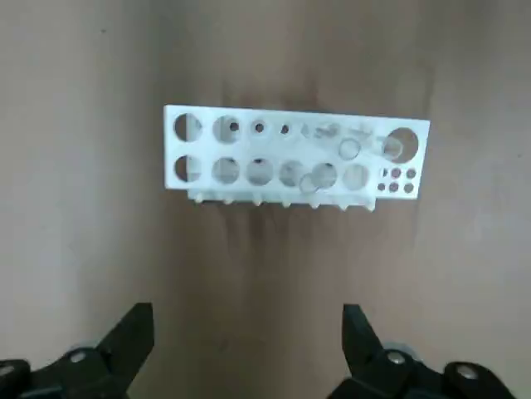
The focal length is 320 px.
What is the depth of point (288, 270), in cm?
40.6
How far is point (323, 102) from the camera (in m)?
0.356
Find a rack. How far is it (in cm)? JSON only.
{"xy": [248, 158], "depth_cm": 27.1}
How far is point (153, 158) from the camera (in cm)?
36.4
